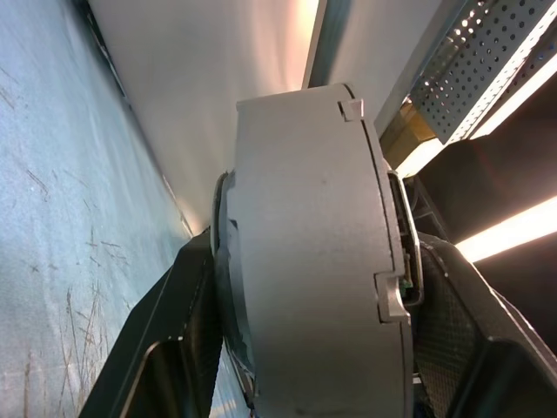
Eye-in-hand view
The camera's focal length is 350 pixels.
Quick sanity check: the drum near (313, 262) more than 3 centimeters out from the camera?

Yes

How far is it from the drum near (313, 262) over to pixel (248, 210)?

1.7 centimeters

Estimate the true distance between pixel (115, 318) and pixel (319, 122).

19.2 centimeters

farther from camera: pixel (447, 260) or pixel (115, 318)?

Pixel (115, 318)

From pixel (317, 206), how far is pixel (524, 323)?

4.3 centimeters

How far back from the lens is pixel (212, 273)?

7.7 centimeters

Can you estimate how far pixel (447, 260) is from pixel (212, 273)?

5.1 centimeters

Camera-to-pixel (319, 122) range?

8.1 centimeters

